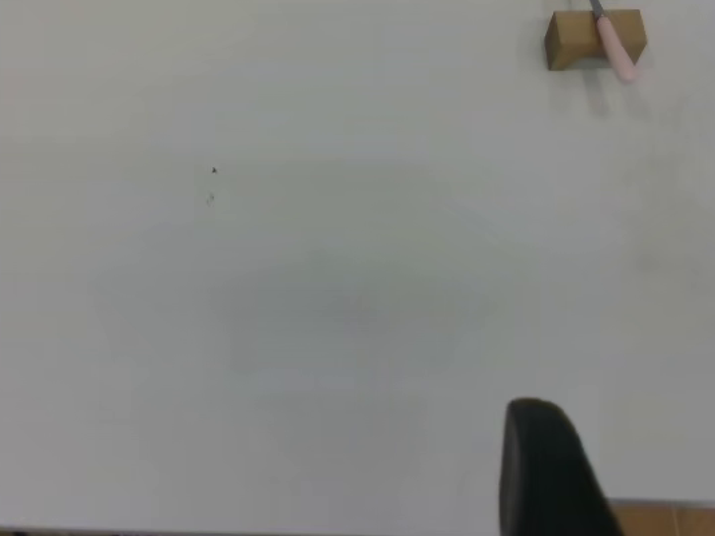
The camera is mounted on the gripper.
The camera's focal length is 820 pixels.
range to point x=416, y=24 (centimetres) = 60.4
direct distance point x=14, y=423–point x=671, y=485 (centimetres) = 37.2
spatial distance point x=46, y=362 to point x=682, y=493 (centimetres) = 37.1
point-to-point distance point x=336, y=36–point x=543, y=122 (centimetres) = 16.2
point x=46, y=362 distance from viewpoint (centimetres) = 48.7
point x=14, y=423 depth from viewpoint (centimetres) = 47.1
